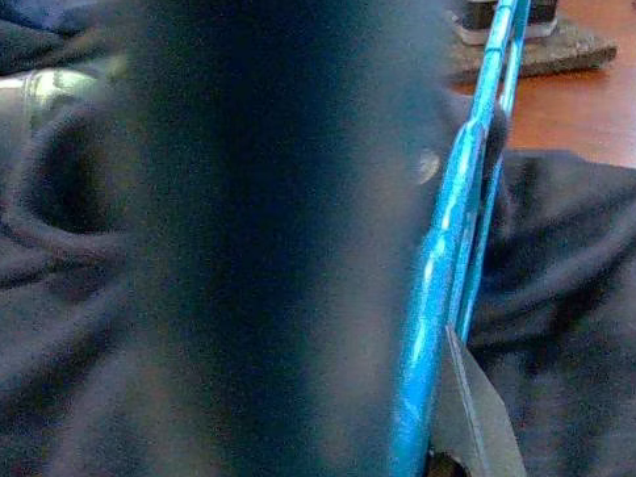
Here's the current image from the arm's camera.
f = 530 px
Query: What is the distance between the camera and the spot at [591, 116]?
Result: 35.1 centimeters.
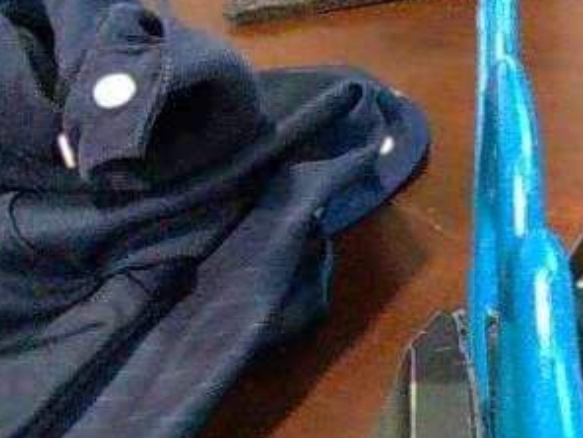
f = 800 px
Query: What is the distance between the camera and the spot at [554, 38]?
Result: 40.8 centimeters.
